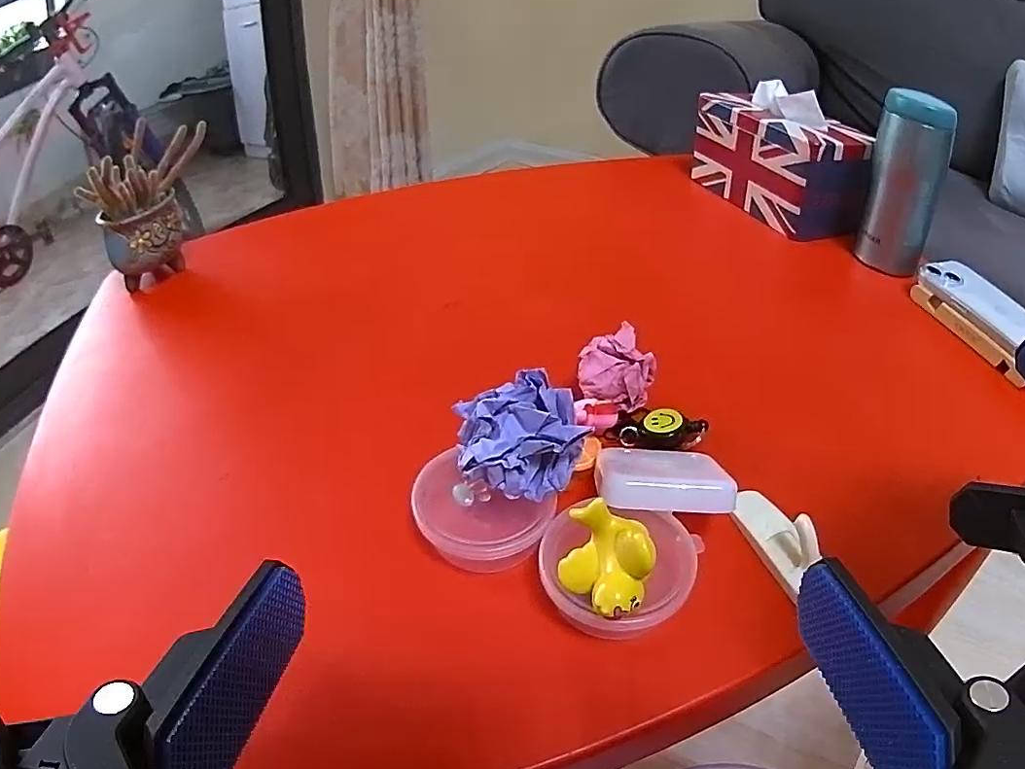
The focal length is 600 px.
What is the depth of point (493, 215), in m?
0.510
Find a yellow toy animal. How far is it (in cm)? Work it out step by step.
Position in the image: (607, 571)
Endpoints: (590, 602), (619, 516)
Span in the image = √((619 - 590)² + (602 - 516)²) = 91 px
Physical span ≈ 3.2 cm
Depth = focal length · physical span / span in the image = 600 · 3.2 / 91 = 21.1 cm
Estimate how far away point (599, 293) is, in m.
0.411
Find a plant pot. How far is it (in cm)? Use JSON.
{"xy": [143, 242], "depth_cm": 39.1}
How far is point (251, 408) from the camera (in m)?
0.315
